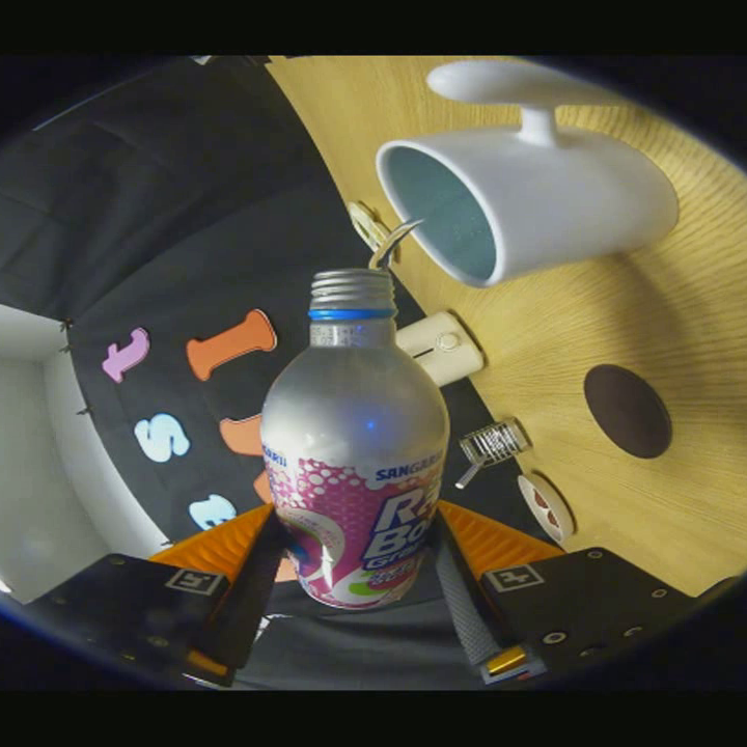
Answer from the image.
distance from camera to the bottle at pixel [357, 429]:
0.091 meters
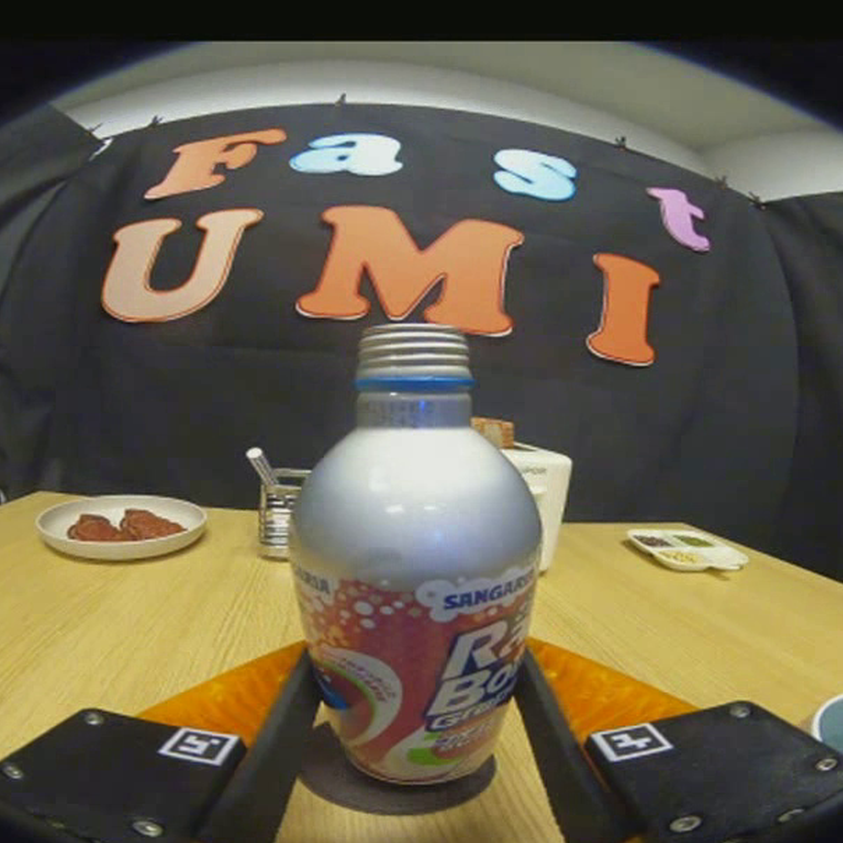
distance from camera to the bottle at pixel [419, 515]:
0.094 meters
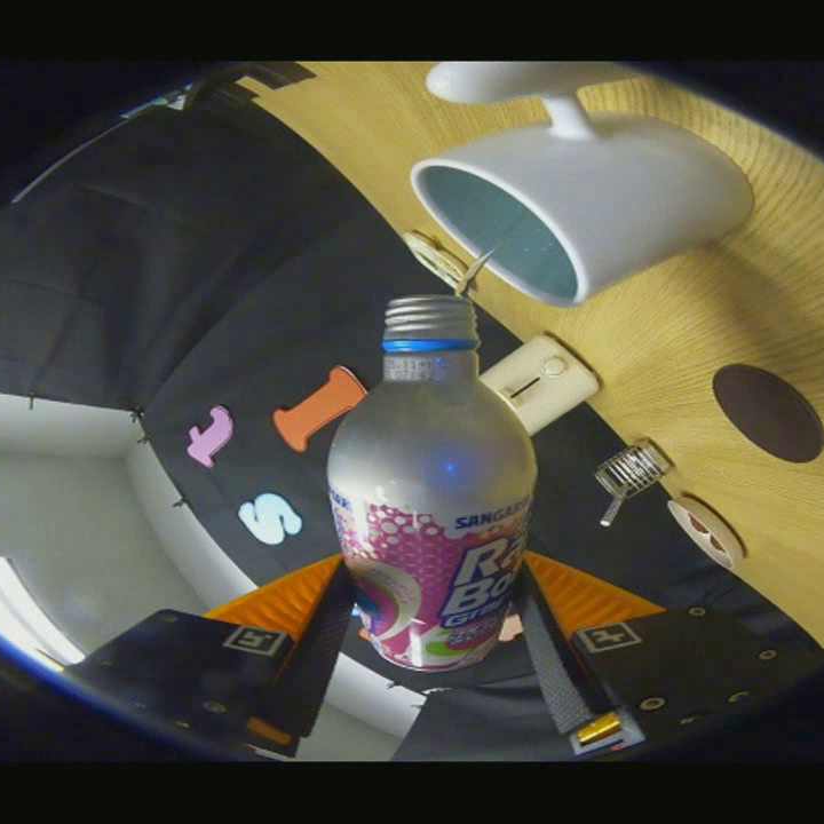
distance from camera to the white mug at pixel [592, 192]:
0.063 meters
